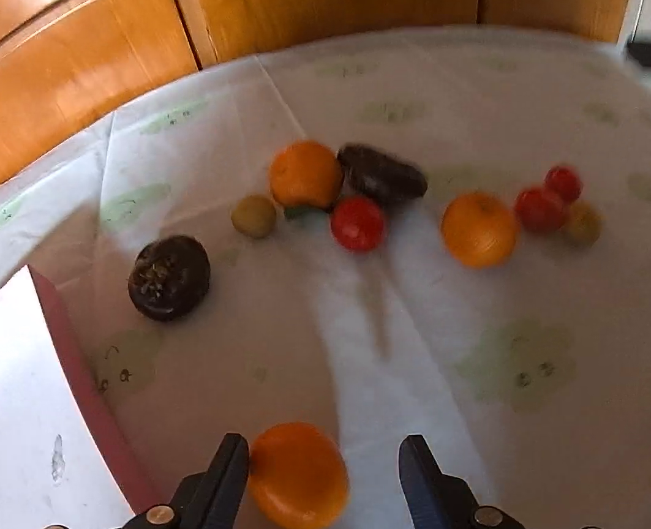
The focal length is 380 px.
What's nearer the camera in this picture, pixel 591,253 or the round orange fruit at 299,484? Answer in a sentence. -> The nearer one is the round orange fruit at 299,484.
Which is farther from the spot the photo was taken from, pixel 572,467 or pixel 243,165? Answer in a sentence. -> I think pixel 243,165.
Which is further off, pixel 130,429 or pixel 181,50? Answer in a sentence. -> Pixel 181,50 is deeper.
What is the depth value of pixel 121,412, in meters? Tell me briefly. -> 0.151 metres or so.
What's the distance between pixel 181,50 and pixel 243,165, in meters? Answer in a sentence. -> I get 0.239 metres.
Checking: how far is pixel 147,46 from my camera right now, in meters? Answer in a sentence. -> I'd say 0.338 metres.
distance pixel 130,429 and the round orange fruit at 299,484
Report lengths in meters. Tell me briefly. -> Roughly 0.094 metres in a straight line.
